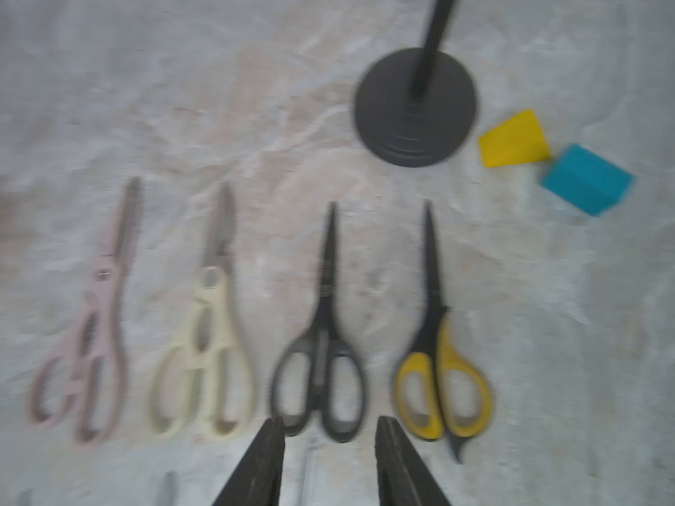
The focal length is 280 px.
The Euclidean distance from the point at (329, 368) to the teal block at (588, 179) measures 24cm.
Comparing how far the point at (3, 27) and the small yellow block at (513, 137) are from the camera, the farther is the point at (3, 27).
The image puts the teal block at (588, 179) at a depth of 23cm.
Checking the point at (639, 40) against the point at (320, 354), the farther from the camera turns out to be the point at (639, 40).
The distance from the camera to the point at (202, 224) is 26cm.
